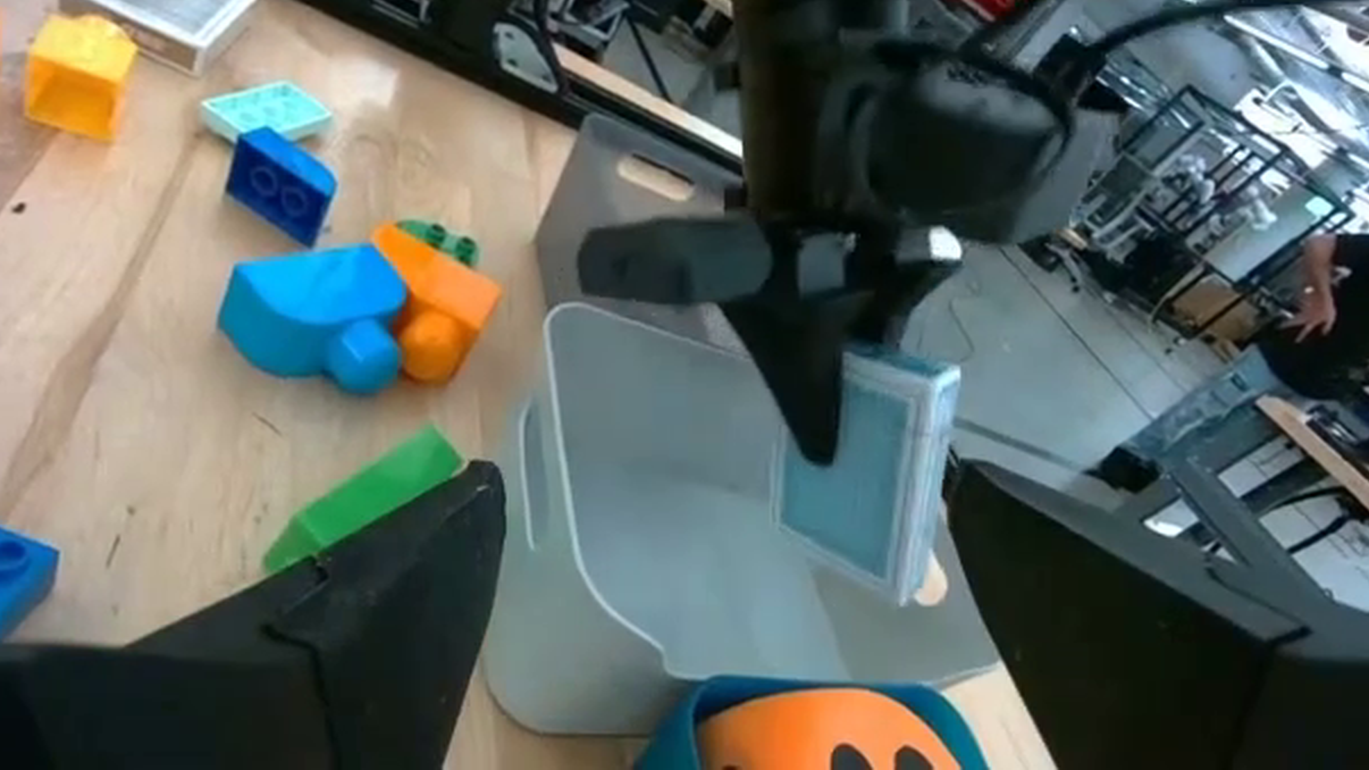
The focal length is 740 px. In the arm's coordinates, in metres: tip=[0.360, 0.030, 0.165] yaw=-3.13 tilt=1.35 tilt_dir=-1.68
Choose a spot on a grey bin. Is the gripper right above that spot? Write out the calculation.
Grey bin: pixel (664, 591)
Spot straight below the gripper: below the picture
Gap right in the picture ≈ 0.079 m
Gap up in the picture ≈ 0.122 m
Picture right, in the arm's axes = (cos(yaw), sin(yaw)) = (cos(-3.13), sin(-3.13)) = (-1.000, -0.012)
Picture up, in the arm's axes = (-sin(yaw), cos(yaw)) = (0.012, -1.000)
Move = gap right × picture right + gap up × picture up = 0.079 × (-1.000, -0.012) + 0.122 × (0.012, -1.000) = (-0.078, -0.123) m
Target = tip + move = (0.360, 0.030) + (-0.078, -0.123) = (0.282, -0.093) m
Length of the move = √((-0.078)² + (-0.123)²) = 0.146 m
Lined up (within 0.02 m)? 0.146 ≥ 0.02, so no
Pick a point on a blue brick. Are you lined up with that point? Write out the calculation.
Blue brick: pixel (280, 180)
Spot straight below the gripper: below the picture
Gap right in the picture ≈ -0.139 m
Gap up in the picture ≈ 0.244 m
Picture right, in the arm's axes = (cos(yaw), sin(yaw)) = (cos(-3.13), sin(-3.13)) = (-1.000, -0.012)
Picture up, in the arm's axes = (-sin(yaw), cos(yaw)) = (0.012, -1.000)
Move = gap right × picture right + gap up × picture up = -0.139 × (-1.000, -0.012) + 0.244 × (0.012, -1.000) = (0.142, -0.242) m
Target = tip + move = (0.360, 0.030) + (0.142, -0.242) = (0.502, -0.212) m
Length of the move = √(0.142² + (-0.242)²) = 0.281 m
Lined up (within 0.02 m)? 0.281 ≥ 0.02, so no
